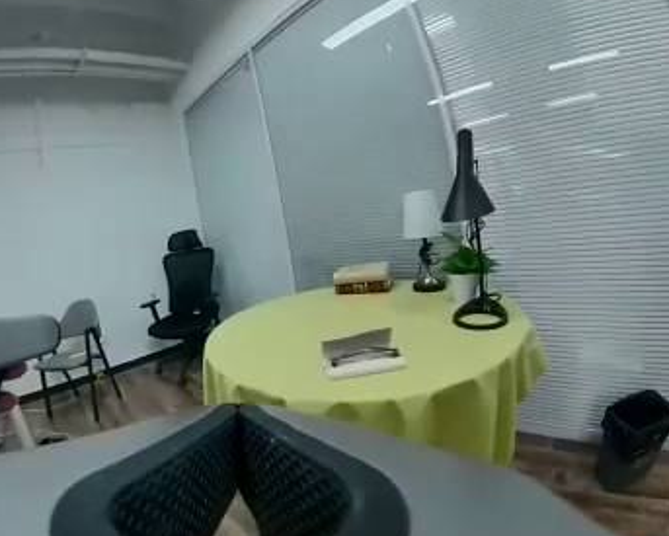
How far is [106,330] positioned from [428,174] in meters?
2.63

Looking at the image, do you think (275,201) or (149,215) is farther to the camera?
(149,215)

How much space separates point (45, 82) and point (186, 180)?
5.481 ft

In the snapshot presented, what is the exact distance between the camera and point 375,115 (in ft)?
4.66

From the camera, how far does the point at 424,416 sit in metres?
0.51

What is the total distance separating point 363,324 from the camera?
0.90 meters

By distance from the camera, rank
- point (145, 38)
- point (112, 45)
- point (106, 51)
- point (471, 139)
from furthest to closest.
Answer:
1. point (145, 38)
2. point (112, 45)
3. point (106, 51)
4. point (471, 139)

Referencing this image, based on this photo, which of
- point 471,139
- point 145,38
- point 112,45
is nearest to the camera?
point 471,139

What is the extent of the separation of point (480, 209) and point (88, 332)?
2142mm

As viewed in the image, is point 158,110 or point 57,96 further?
point 158,110

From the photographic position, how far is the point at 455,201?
77.9cm

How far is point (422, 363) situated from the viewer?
2.051 feet

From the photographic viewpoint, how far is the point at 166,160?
239.4 cm

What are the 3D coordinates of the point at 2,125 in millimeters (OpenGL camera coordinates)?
(-2594, 1203, -1233)

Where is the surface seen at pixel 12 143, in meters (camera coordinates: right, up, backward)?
(-2.518, 1.046, -1.321)

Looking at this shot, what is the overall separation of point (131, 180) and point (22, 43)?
1.63 m

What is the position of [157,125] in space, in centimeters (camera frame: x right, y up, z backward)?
(-165.9, 142.5, -231.6)

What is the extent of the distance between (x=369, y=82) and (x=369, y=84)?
11 millimetres

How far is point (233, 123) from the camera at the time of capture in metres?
2.02

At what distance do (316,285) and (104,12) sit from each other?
10.564 ft

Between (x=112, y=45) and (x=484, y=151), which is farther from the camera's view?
(x=112, y=45)

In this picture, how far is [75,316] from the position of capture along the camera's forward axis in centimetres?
156.2

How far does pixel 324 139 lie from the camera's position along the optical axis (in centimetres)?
161.8
